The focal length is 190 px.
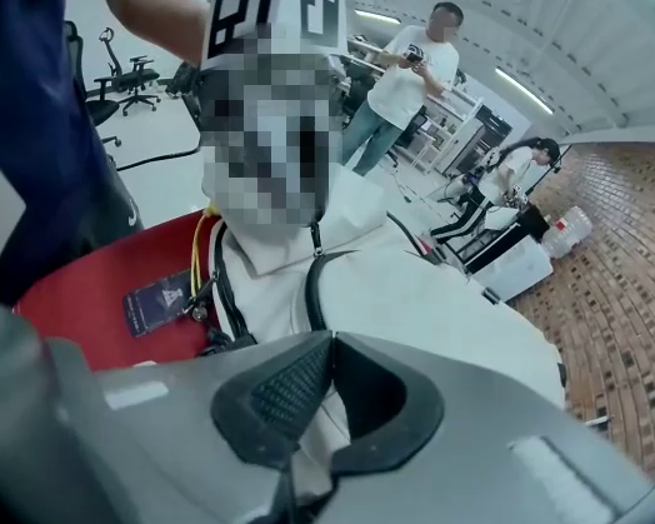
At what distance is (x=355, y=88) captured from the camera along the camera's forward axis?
2693 millimetres

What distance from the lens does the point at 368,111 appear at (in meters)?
1.10

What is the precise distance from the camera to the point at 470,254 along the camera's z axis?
1857 millimetres

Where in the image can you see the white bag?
(433, 312)

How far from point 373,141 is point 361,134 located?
0.351 ft

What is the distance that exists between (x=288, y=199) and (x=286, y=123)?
65mm

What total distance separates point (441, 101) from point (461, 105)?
431 mm

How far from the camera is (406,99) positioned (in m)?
0.93

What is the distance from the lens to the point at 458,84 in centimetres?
231.0

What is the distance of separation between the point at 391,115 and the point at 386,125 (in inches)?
3.46

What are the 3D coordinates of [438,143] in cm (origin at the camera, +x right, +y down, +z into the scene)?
(228.8, -241.1, 305.9)

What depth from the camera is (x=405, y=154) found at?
3.24 meters

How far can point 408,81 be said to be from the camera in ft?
2.76

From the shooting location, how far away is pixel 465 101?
7.867 ft

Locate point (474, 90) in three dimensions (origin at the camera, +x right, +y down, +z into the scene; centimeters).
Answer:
(295.8, -336.2, 222.2)
